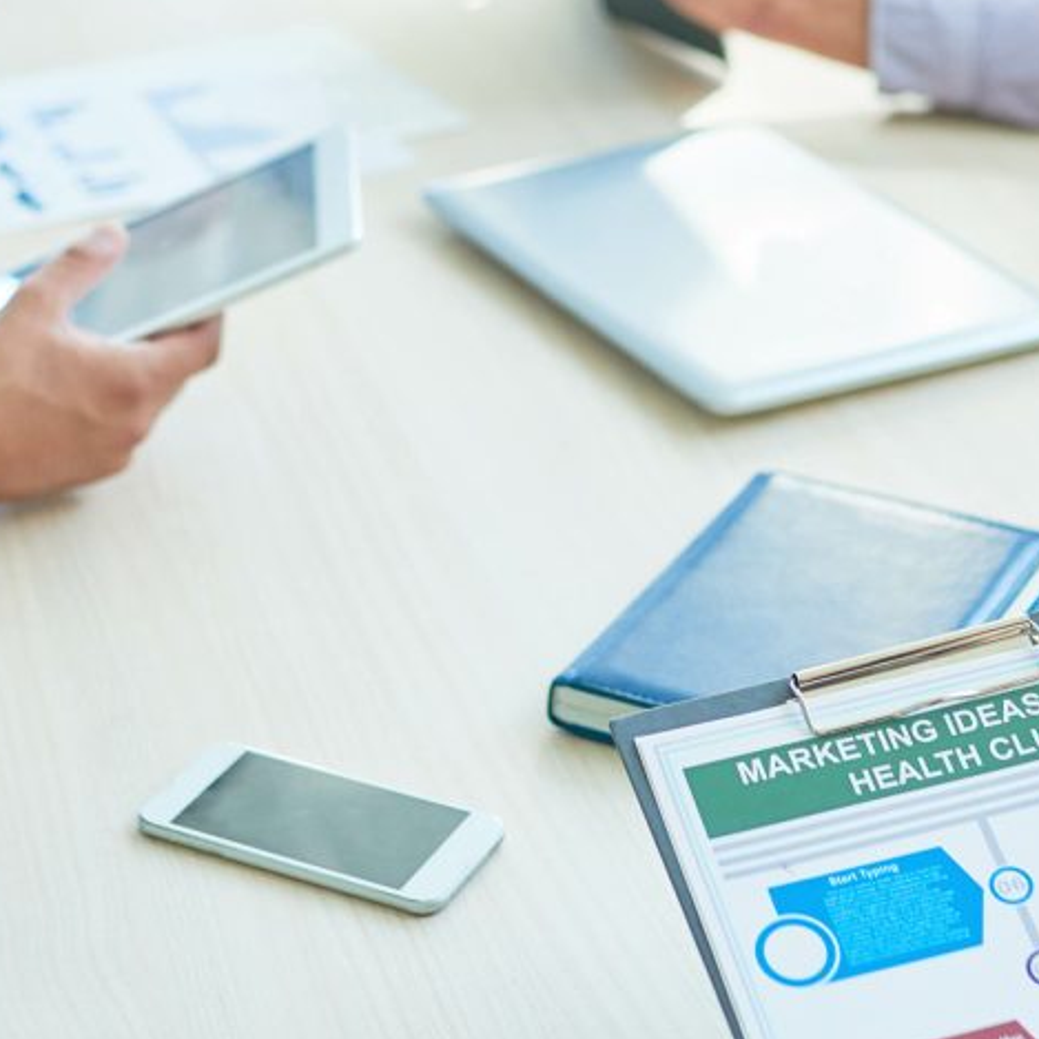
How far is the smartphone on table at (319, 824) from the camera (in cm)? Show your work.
Opposite edges: (171, 790), (477, 874)
True size ≈ 12.2 cm
Apparent size = √((477 − 171)² + (874 − 790)²) = 317 px
Focal length ≈ 2570 px
Distance from the camera = focal length × true size ÷ apparent size = 2570 × 12.2 ÷ 317 = 98.9 cm
